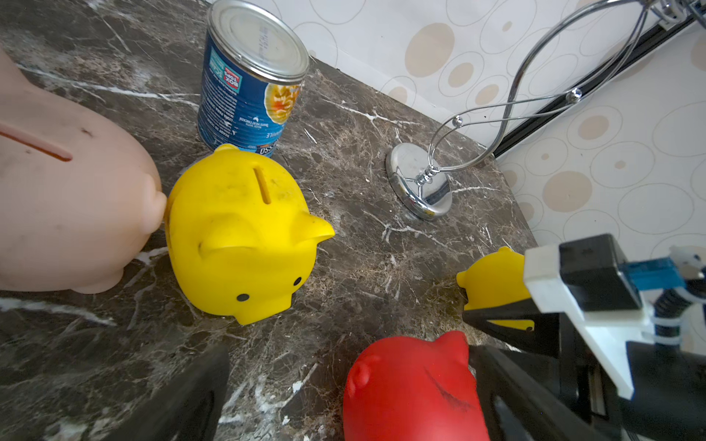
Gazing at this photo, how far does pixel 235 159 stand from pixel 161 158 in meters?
0.122

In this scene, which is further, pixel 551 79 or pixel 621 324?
pixel 551 79

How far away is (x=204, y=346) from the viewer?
0.626 feet

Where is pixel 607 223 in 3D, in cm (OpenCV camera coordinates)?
(62.2, 0.9, 59.5)

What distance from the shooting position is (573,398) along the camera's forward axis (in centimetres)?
15.8

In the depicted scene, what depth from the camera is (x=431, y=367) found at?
178 millimetres

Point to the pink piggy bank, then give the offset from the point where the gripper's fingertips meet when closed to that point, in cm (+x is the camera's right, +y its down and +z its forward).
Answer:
(65,190), offset (-13.4, -6.3, 2.0)

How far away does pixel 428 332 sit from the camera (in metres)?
0.316

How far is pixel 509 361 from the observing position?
0.082 meters

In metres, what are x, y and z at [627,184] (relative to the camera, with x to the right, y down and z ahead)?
(0.648, -0.078, 0.575)

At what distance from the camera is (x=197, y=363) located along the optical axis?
8.2 cm

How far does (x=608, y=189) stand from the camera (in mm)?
601

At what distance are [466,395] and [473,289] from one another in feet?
0.700

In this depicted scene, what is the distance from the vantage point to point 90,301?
168mm

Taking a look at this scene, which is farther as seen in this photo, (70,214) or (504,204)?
(504,204)

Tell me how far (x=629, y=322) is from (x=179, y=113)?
390 mm

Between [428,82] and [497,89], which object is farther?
[497,89]

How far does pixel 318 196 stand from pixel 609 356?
0.917ft
